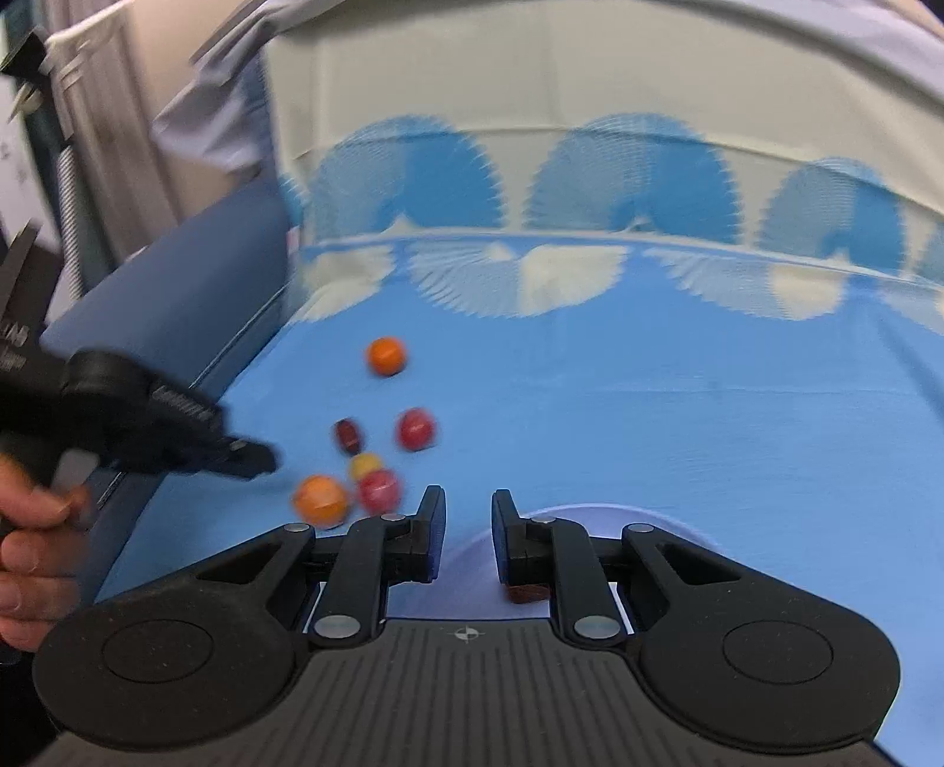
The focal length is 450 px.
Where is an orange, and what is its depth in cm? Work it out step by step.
Pixel: (384, 355)
Endpoints: (370, 365), (404, 348)
Span in the image = sqrt((404 - 370)^2 + (365 - 348)^2) = 38 px
True span ≈ 3.6 cm
Distance from the camera = focal length * true span / span in the image = 450 * 3.6 / 38 = 42.6 cm
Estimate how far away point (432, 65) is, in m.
0.436
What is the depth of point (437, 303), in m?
0.502
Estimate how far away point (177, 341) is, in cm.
38.8
